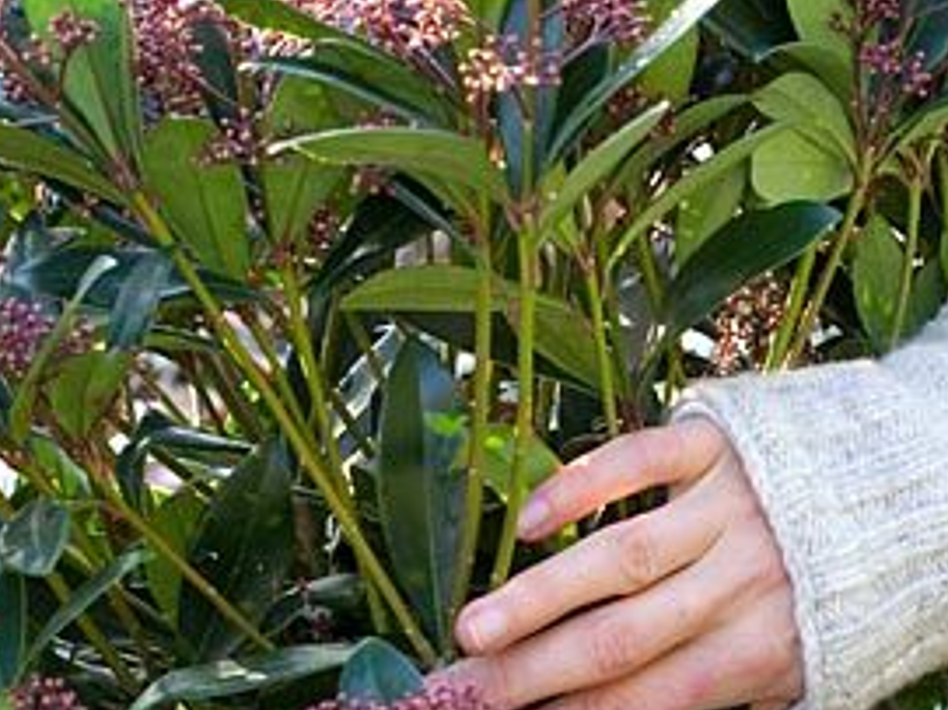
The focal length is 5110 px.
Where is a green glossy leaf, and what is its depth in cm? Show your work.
Pixel: (421, 484)
Edges: (414, 341), (439, 645)
Apparent size = √((439 - 414)² + (645 - 341)²) = 305 px
True size ≈ 8.6 cm
Distance = focal length × true size / apparent size = 5110 × 8.6 / 305 = 144.1 cm
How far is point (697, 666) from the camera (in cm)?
141.5
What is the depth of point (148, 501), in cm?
146.9
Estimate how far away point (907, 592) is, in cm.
142.8
